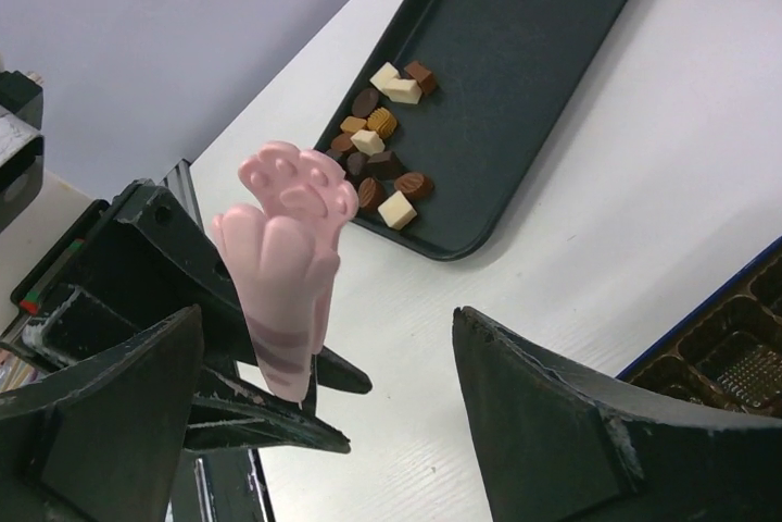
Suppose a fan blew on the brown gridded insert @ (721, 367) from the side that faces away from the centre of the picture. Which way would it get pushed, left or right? left
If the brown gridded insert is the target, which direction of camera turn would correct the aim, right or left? right
